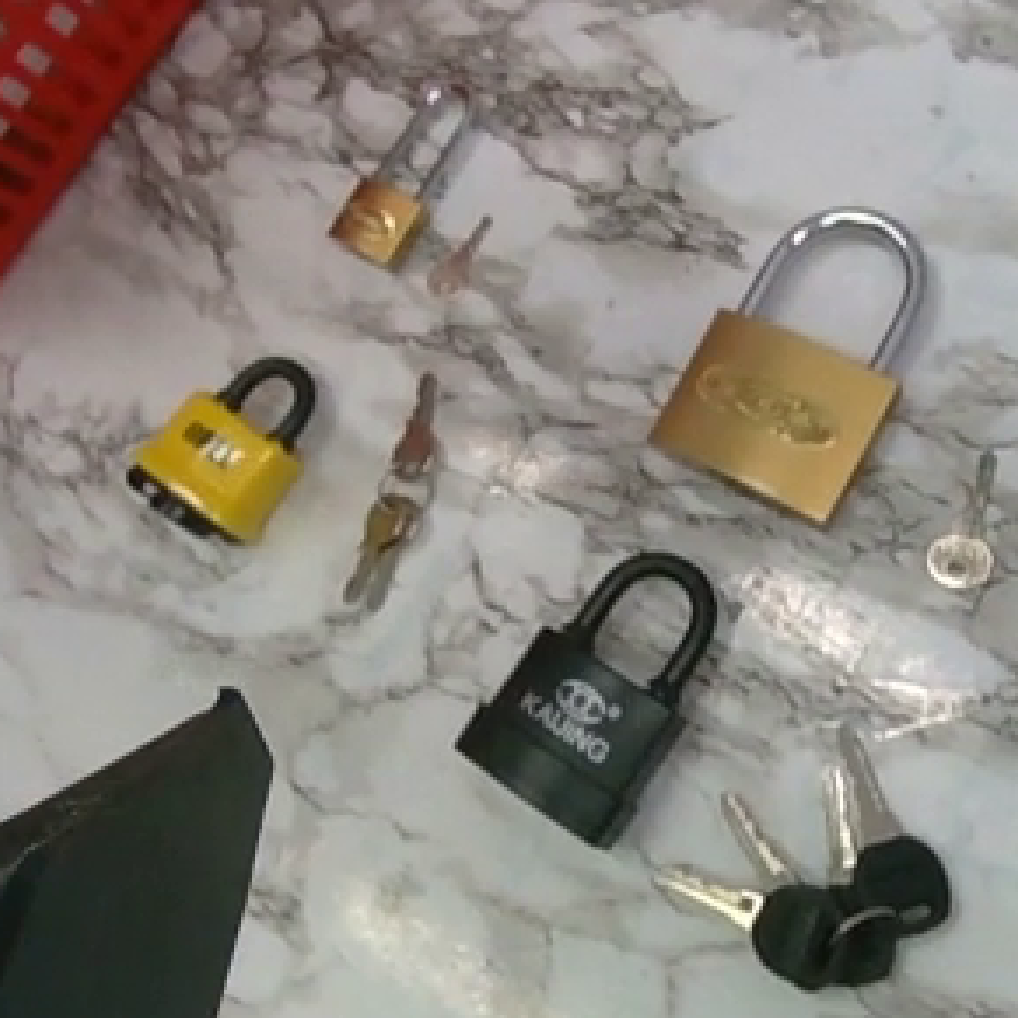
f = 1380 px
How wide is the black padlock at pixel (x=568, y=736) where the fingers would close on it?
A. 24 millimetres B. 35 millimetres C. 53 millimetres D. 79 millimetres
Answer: C
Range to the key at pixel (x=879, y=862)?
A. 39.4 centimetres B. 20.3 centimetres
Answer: A
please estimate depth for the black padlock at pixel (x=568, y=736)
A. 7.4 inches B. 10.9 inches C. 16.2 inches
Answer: C
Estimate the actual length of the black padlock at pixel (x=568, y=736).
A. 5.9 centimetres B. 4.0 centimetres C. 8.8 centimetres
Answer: C
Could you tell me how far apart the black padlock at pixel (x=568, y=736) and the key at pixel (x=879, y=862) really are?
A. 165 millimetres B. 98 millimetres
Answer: B
